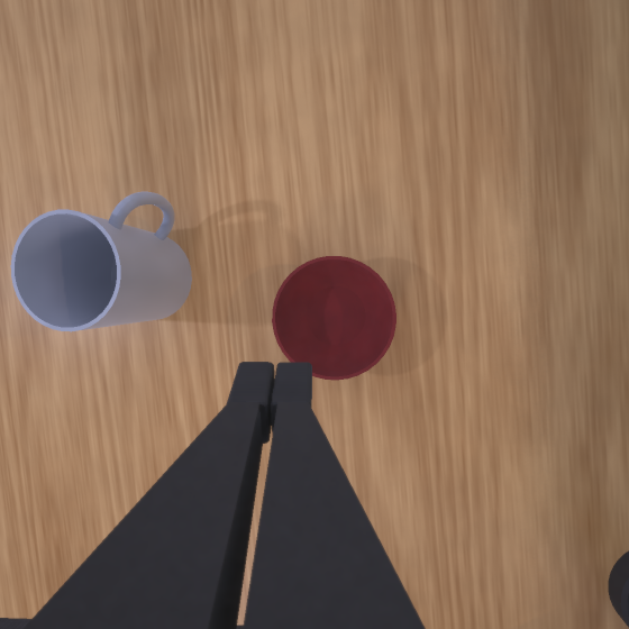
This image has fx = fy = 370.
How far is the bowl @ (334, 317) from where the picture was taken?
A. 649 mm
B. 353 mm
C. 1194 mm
B.
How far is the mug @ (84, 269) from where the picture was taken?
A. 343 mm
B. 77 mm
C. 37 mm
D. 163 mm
A.
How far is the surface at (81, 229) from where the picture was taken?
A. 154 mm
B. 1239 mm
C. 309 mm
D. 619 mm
C.
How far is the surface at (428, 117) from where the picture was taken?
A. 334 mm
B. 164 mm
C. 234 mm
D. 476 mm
A.
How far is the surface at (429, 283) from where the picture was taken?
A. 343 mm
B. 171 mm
A.
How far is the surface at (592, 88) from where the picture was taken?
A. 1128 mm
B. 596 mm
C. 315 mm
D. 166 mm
C.
